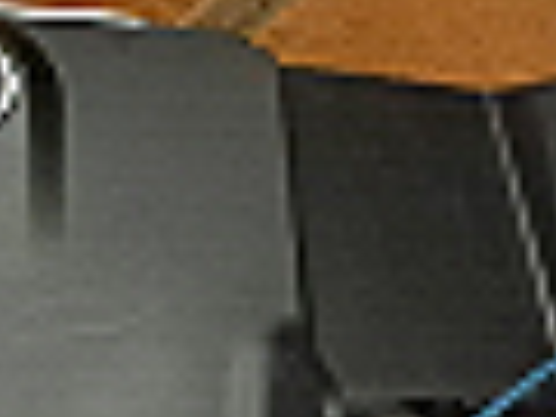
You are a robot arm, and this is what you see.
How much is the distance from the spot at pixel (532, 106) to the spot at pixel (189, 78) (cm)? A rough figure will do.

It comes to 25 cm.

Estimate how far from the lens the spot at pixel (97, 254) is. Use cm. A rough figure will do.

Approximately 46 cm.

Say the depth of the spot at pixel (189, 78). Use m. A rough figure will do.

The camera is 0.51 m from the spot at pixel (189, 78).

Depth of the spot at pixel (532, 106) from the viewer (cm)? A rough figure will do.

The spot at pixel (532, 106) sits about 60 cm away.

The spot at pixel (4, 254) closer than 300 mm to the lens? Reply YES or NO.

NO.

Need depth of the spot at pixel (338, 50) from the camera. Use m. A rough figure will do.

About 0.89 m from the camera.

